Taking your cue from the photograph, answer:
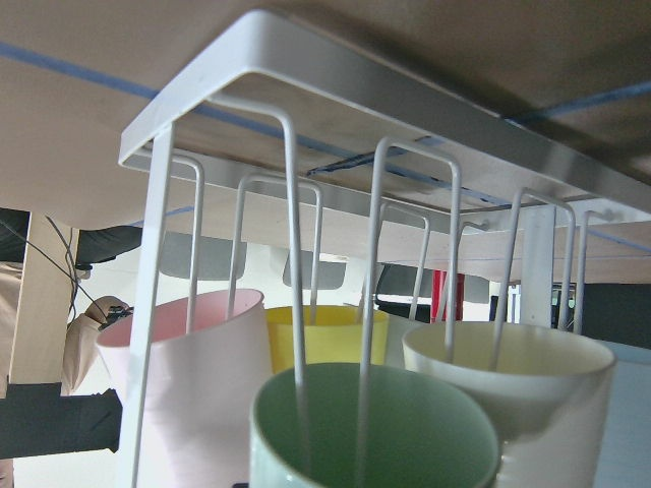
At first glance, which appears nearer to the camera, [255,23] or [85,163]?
[255,23]

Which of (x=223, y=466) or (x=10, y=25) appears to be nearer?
(x=10, y=25)

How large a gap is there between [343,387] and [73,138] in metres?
0.170

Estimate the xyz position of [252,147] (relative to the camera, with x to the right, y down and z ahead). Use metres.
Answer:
(-0.033, -0.045, 0.216)

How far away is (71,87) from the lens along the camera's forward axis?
0.535 feet

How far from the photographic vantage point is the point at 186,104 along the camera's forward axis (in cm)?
13.5

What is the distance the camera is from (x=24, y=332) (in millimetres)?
1005

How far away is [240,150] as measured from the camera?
0.221 m

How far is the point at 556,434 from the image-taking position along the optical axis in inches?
5.76

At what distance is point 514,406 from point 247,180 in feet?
0.467

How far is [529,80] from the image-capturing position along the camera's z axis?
0.133 meters

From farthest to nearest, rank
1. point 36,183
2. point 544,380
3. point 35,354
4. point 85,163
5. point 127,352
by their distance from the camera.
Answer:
point 35,354 > point 36,183 > point 85,163 > point 127,352 > point 544,380

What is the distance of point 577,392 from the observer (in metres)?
0.145

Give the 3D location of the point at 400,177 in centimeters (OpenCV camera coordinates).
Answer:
(3.9, -3.6, 24.8)

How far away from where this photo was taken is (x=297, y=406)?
14.7 centimetres

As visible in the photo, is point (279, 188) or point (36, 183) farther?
point (36, 183)

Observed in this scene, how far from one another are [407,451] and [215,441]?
8.4 centimetres

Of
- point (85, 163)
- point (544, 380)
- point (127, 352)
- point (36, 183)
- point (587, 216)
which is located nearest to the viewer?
point (544, 380)

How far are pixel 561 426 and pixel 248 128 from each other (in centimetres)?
15.3

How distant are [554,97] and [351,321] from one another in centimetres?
17.3

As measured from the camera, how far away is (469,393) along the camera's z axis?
15.1 centimetres

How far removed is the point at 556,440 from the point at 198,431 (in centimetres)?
13.4

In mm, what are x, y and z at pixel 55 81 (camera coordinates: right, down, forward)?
(-91, -55, 158)
